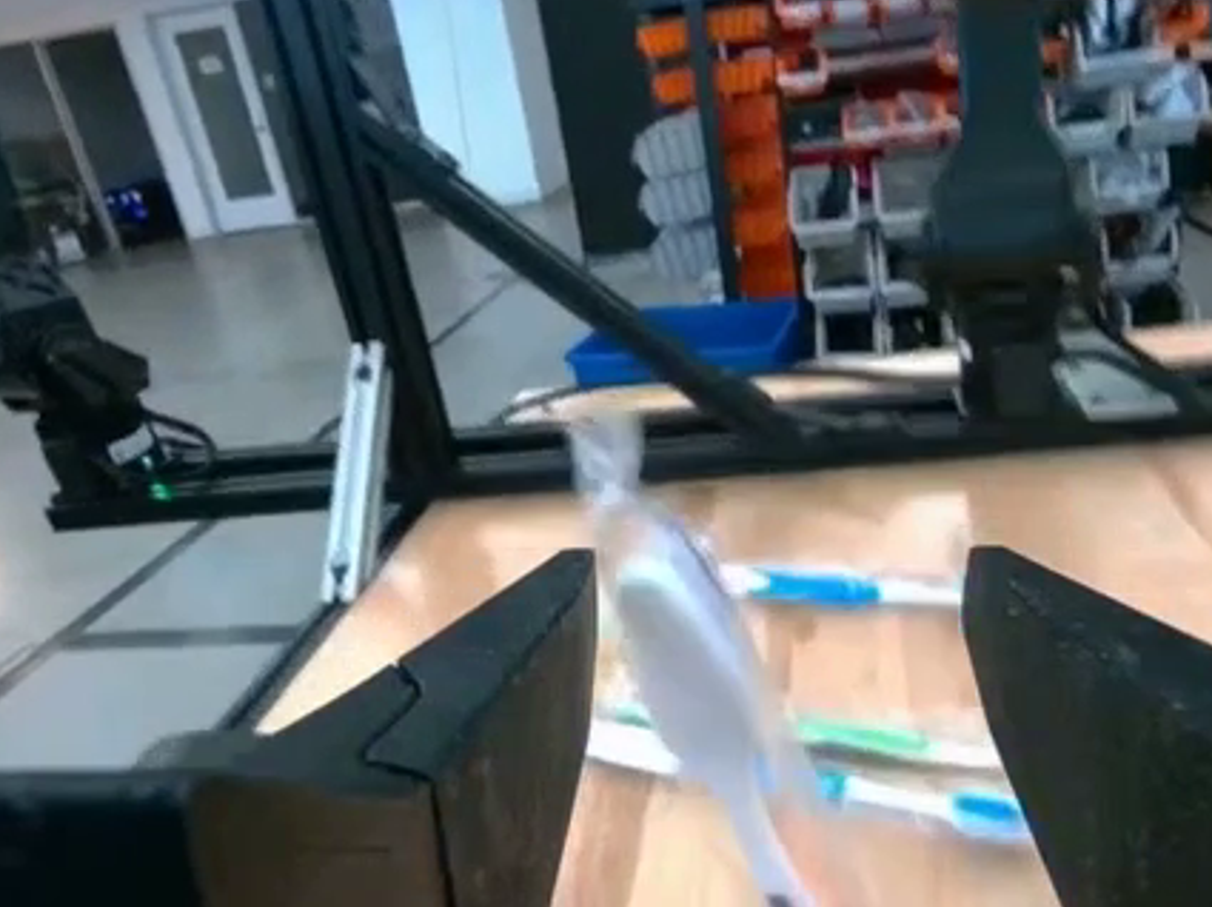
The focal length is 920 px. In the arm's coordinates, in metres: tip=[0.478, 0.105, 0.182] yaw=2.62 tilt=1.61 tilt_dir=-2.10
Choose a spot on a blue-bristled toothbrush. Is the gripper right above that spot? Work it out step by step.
Blue-bristled toothbrush: at (828, 588)
Going straight down, the gripper lands: below the image
Gap right in the image ≈ 0.028 m
Gap up in the image ≈ 0.276 m
Image right, in the arm's axes = (cos(yaw), sin(yaw)) = (cos(2.62), sin(2.62)) = (-0.867, 0.498)
Image up, in the arm's axes = (-sin(yaw), cos(yaw)) = (-0.498, -0.867)
Move = gap right × image right + gap up × image up = 0.028 × (-0.867, 0.498) + 0.276 × (-0.498, -0.867) = (-0.162, -0.225) m
New position = tip + move = (0.478, 0.105) + (-0.162, -0.225) = (0.316, -0.120) m
Distance to move = √((-0.162)² + (-0.225)²) = 0.277 m
Lined up (within 0.02 m)? 0.277 ≥ 0.02, so no
